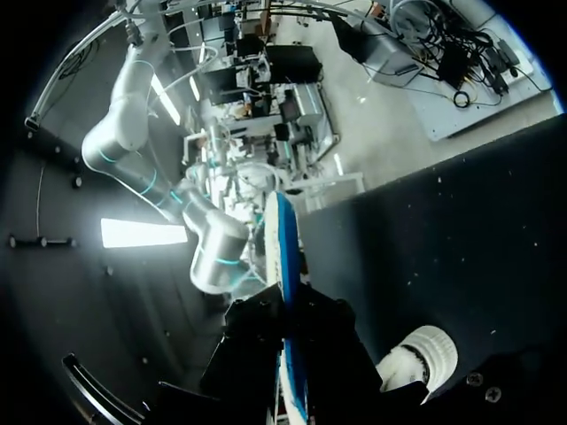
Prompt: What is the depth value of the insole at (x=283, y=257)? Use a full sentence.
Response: From the viewpoint of this photo, the insole at (x=283, y=257) is 10.3 centimeters away.

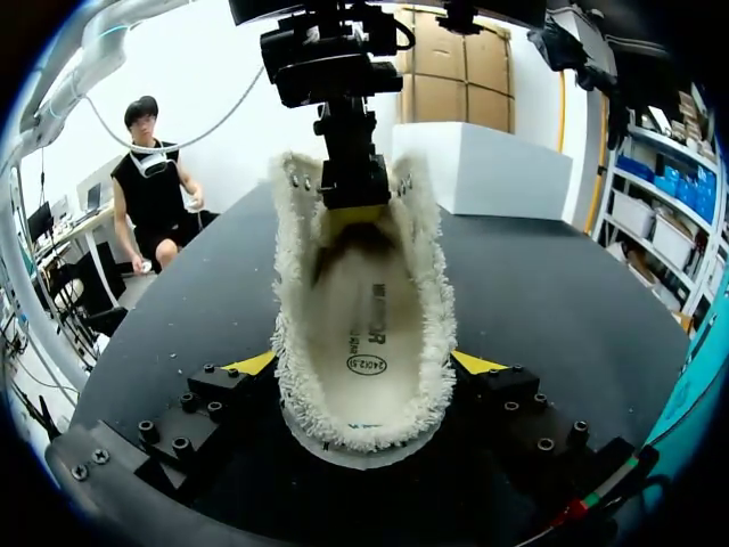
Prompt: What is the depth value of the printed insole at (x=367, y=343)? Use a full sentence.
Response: From the viewpoint of this photo, the printed insole at (x=367, y=343) is 11.6 centimeters away.

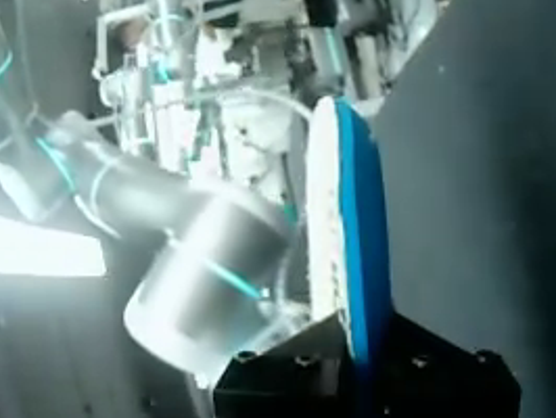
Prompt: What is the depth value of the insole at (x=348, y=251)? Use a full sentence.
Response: From the viewpoint of this photo, the insole at (x=348, y=251) is 10.2 centimeters away.

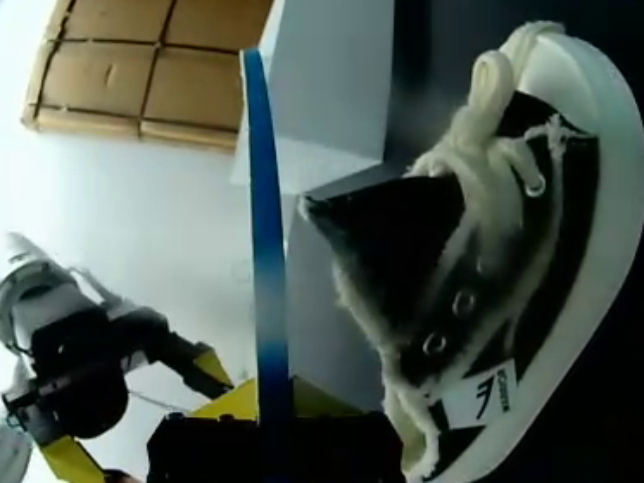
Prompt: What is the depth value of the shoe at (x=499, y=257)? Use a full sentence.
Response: From the viewpoint of this photo, the shoe at (x=499, y=257) is 12.2 centimeters away.

